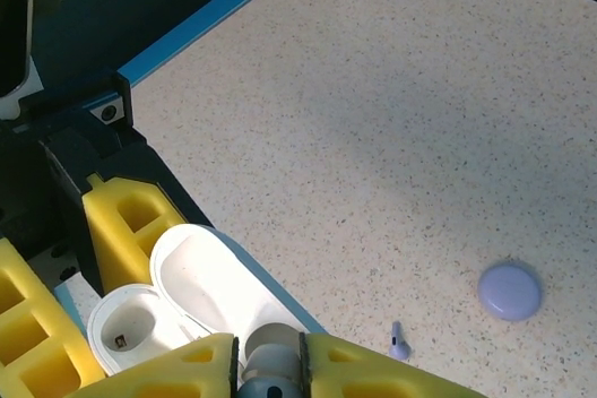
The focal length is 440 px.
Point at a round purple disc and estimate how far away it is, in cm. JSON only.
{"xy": [509, 290], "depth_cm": 37.7}
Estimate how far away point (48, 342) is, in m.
0.099
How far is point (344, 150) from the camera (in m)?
0.516
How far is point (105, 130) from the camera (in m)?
0.133
